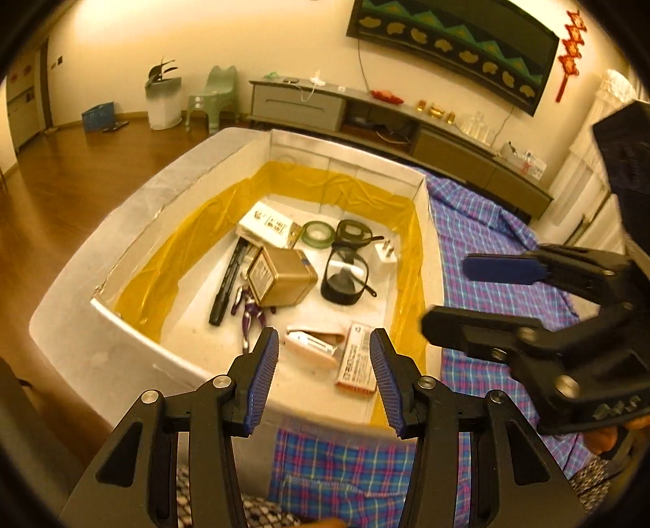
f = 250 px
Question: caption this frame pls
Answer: Black gripper jaws reach toward an open white box of small household items on a table in a living room.

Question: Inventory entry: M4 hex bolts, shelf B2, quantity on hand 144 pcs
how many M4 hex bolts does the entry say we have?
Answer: The entry lists 144 pcs of M4 hex bolts on hand.

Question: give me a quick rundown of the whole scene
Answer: A white box lined with yellow tape sits on a table, holding a black marker, rolls of tape, a gold tin and some small boxes. Black gripper jaws are in the foreground, with another black gripper on the right near someone in blue plaid. Behind them is a living room with a wooden floor, a TV on the wall, a low cabinet, a green chair and a potted plant.

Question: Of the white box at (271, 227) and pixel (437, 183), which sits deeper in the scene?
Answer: pixel (437, 183)

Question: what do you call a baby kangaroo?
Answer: A joey

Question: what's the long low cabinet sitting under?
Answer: The wall-mounted TV

